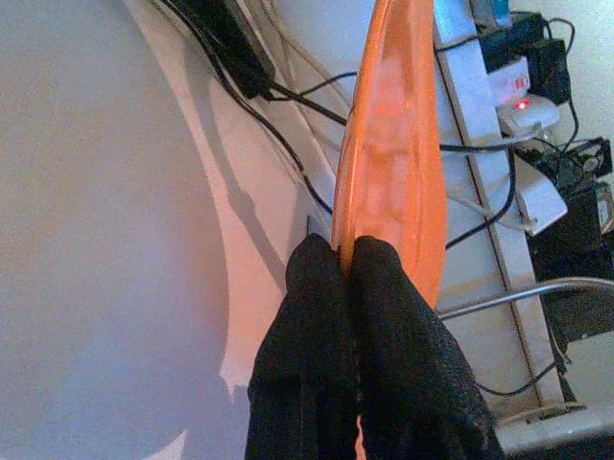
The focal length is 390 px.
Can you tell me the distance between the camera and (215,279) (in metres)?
0.219

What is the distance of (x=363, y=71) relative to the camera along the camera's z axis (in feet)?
0.313

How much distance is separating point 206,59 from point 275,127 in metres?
0.130

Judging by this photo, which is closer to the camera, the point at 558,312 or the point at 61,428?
the point at 61,428

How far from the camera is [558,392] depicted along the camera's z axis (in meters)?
0.690

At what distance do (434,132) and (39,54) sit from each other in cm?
19.1

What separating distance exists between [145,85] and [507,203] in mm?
382

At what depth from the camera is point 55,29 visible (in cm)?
17.4

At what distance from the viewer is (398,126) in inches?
7.47

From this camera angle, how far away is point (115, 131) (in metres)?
0.186

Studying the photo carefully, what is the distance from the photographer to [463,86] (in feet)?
1.404

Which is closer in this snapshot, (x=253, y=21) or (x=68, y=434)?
(x=68, y=434)

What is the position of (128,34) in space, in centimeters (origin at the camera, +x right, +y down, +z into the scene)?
(-10.8, -11.9, 23.1)

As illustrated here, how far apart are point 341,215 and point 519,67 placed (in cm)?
47.3

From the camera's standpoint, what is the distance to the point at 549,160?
0.507 meters

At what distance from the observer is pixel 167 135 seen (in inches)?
9.08

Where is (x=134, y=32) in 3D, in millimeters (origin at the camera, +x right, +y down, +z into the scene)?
(-108, -125, 240)

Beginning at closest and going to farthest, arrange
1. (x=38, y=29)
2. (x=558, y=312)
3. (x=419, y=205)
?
1. (x=38, y=29)
2. (x=419, y=205)
3. (x=558, y=312)

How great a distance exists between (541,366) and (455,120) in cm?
47.1

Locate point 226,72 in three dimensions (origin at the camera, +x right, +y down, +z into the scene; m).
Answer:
(-0.077, -0.151, 0.365)

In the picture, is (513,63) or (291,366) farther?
(513,63)

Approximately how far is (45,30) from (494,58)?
0.450 meters

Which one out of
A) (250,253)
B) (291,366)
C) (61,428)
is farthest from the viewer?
(250,253)
